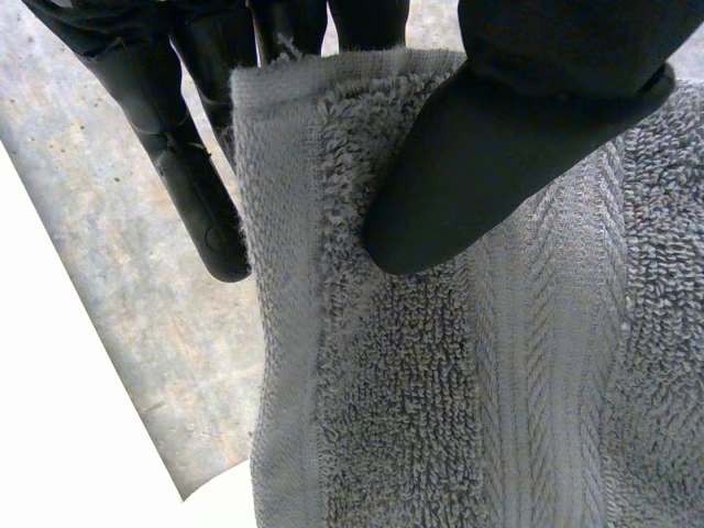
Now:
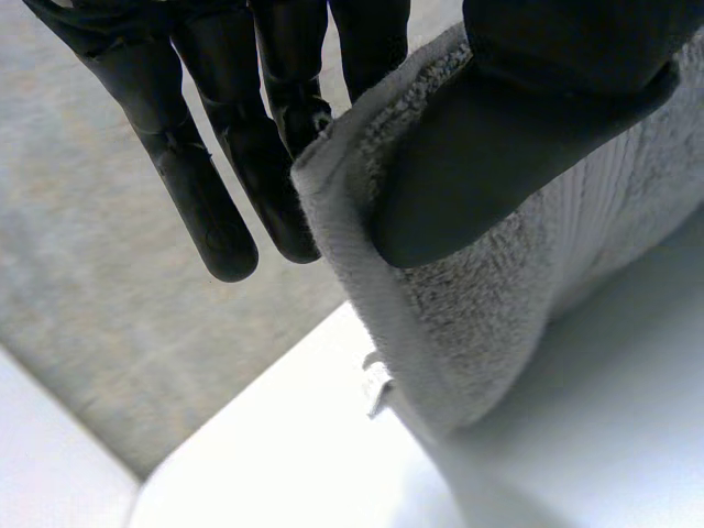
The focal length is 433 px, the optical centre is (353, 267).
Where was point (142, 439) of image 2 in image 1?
[193, 455]
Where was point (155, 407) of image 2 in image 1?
[212, 427]
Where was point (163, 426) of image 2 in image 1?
[215, 447]
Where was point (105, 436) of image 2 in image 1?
[162, 441]
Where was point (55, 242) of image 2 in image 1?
[165, 250]
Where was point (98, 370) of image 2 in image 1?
[172, 377]
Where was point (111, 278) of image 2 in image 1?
[204, 294]
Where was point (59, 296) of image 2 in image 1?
[156, 300]
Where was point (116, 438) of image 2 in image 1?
[171, 446]
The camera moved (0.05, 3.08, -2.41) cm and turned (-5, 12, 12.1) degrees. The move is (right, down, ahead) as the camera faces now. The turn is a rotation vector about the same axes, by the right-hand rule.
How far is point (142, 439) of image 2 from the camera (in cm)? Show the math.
Same point in image 1: (193, 455)
Lens distortion: small
Without the rotation = (193, 455) rotated by (5, -12, -12.1) degrees = (133, 467)
Shift in y = 467 − 439 = 28 px
Pixels from centre = 467 − 267 = 200 px
Depth = (focal length × move down − pixels from centre × move ahead) ÷ shift = (433 × 3.08 − 200 × (-2.41)) ÷ 28 = (1333.64 − (-482)) ÷ 28 = 1815.64 ÷ 28 = 64.8 cm
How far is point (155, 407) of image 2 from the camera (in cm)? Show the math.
Same point in image 1: (212, 427)
Lens distortion: small
Without the rotation = (212, 427) rotated by (5, -12, -12.1) degrees = (146, 434)
Shift in y = 434 − 407 = 27 px
Pixels from centre = 434 − 267 = 167 px
Depth = (focal length × move down − pixels from centre × move ahead) ÷ shift = (433 × 3.08 − 167 × (-2.41)) ÷ 27 = (1333.64 − (-402.47)) ÷ 27 = 1736.11 ÷ 27 = 64.3 cm
